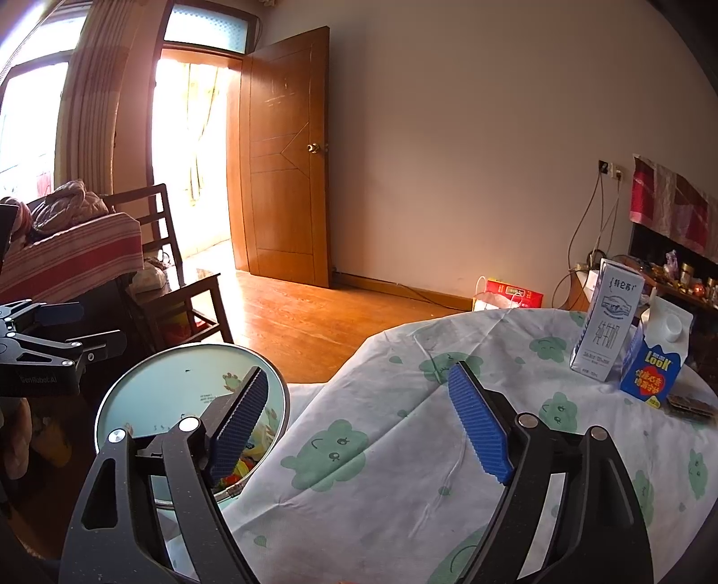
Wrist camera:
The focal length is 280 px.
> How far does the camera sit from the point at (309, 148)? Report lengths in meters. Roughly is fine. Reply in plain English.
The point at (309, 148) lies at roughly 1.57 meters from the camera.
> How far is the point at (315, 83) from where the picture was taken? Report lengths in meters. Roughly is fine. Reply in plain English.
The range from the camera to the point at (315, 83) is 1.41 meters.
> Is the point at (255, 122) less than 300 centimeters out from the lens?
Yep
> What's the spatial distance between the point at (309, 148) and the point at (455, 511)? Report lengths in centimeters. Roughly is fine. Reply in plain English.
Measured in 3D, the distance from the point at (309, 148) to the point at (455, 511) is 183 centimeters.
